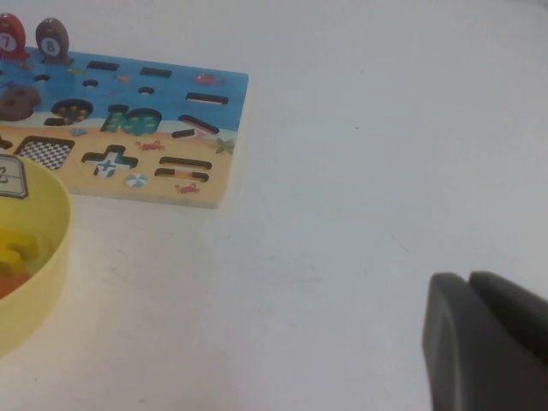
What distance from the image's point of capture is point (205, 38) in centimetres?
51.5

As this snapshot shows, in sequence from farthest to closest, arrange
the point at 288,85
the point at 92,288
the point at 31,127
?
the point at 288,85, the point at 31,127, the point at 92,288

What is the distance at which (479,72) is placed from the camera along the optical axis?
501 mm

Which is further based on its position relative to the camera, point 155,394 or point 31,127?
point 31,127

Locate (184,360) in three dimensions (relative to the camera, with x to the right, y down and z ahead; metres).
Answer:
(-0.039, 0.070, 0.243)

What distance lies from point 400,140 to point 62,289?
267 millimetres

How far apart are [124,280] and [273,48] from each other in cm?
31.7

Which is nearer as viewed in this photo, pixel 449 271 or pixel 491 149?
pixel 449 271

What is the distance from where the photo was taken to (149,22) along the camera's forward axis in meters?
0.53

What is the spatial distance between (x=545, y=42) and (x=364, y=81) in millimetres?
247

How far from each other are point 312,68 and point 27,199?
0.29 meters

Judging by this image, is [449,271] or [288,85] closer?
[449,271]

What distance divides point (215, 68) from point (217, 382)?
1.028 ft

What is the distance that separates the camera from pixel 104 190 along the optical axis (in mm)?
329

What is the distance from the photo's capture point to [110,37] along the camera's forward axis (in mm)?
501

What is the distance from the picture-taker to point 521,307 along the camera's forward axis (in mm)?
96

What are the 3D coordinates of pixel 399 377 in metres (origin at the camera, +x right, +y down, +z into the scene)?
(0.062, 0.078, 0.244)

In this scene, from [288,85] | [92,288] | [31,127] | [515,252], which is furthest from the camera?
[288,85]

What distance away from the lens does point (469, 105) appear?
17.72 inches

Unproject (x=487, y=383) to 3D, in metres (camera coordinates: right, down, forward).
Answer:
(0.030, 0.023, 0.071)

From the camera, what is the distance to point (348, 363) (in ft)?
0.81

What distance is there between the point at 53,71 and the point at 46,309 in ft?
0.86

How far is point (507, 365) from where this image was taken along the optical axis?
76mm
